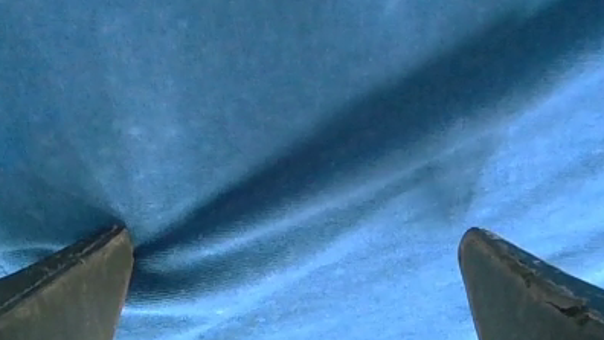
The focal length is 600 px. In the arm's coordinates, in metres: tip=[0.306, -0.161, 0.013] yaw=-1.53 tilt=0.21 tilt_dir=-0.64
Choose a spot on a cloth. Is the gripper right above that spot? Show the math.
Cloth: pixel (298, 35)
Going straight down, the gripper lands at: (290, 241)
Error right in the image ≈ 0.002 m
Error up in the image ≈ 0.054 m
Image right, in the arm's axes = (cos(yaw), sin(yaw)) = (cos(-1.53), sin(-1.53)) = (0.041, -0.999)
Image up, in the arm's axes = (-sin(yaw), cos(yaw)) = (0.999, 0.041)
Move = error right × image right + error up × image up = 0.002 × (0.041, -0.999) + 0.054 × (0.999, 0.041) = (0.054, 0.000) m
Goal = tip + move = (0.306, -0.161) + (0.054, 0.000) = (0.360, -0.161) m
Length of the move = √(0.054² + 0.000²) = 0.054 m
Lined up (within 0.02 m)? 0.054 ≥ 0.02, so no
